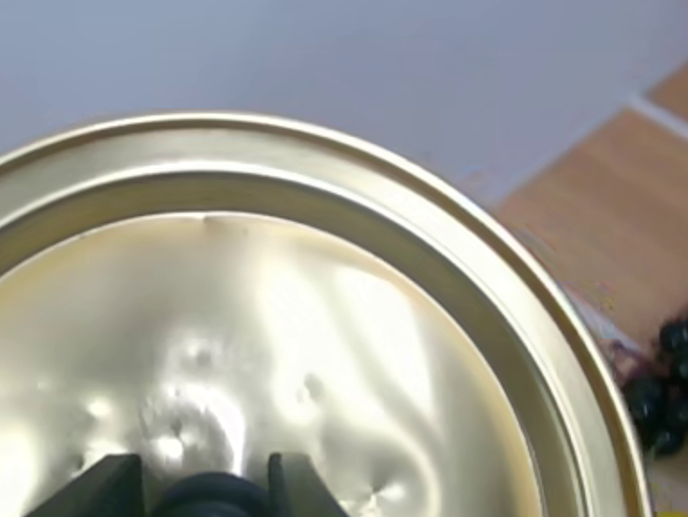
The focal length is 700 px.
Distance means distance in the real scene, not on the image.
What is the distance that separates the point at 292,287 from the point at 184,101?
0.18 meters

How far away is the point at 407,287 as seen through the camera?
0.15 meters

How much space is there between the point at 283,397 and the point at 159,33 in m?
0.18

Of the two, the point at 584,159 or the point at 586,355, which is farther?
the point at 584,159

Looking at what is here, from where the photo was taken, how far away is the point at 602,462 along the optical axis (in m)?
0.14

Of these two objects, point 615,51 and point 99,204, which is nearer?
point 99,204

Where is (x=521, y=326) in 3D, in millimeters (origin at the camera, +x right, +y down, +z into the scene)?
(35, 14, 141)

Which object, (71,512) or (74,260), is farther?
(74,260)

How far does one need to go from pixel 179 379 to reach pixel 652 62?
0.50 m

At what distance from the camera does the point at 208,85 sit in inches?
11.81

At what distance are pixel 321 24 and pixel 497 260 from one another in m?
0.21

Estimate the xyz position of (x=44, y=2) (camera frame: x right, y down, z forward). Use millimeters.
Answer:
(-102, -87, 235)

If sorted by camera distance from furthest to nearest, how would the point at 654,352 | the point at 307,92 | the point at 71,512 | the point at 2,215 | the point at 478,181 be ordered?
the point at 478,181
the point at 654,352
the point at 307,92
the point at 2,215
the point at 71,512

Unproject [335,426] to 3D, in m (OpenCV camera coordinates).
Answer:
(-0.002, 0.035, 0.142)

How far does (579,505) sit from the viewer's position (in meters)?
0.14

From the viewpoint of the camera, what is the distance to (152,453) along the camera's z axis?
135 mm

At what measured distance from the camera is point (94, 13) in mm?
249

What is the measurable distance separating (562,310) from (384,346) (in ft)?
0.12

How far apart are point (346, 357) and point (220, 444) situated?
3.1 centimetres

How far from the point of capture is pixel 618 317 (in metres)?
0.45

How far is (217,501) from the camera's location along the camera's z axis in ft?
0.36

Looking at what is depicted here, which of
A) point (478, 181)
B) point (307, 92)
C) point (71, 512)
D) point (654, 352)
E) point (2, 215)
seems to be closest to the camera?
point (71, 512)

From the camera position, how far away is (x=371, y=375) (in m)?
0.14
